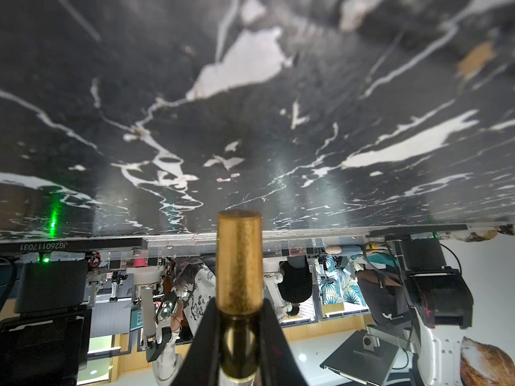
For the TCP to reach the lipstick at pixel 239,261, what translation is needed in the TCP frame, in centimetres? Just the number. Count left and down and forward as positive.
0.2, -3.3, -0.6
